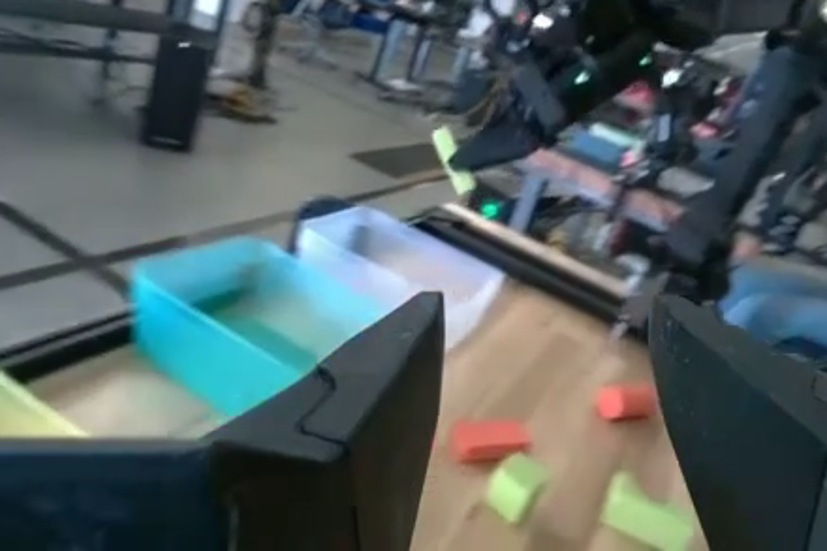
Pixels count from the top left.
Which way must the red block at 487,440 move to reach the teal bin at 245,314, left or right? left
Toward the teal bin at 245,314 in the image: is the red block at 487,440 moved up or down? up
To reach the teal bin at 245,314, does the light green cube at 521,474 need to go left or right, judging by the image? left
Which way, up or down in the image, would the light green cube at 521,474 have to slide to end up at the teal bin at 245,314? up
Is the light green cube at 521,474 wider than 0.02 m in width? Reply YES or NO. YES
